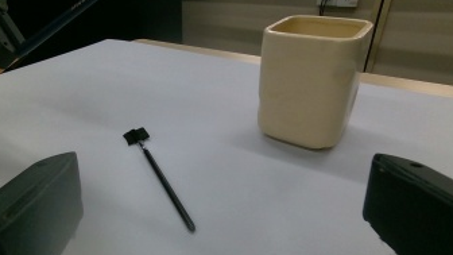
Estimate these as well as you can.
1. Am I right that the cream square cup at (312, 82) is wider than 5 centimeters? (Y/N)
Y
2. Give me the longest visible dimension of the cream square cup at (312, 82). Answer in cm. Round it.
13 centimeters
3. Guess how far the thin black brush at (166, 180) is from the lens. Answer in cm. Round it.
26 centimeters
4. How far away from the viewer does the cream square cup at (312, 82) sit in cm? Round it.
25 centimeters
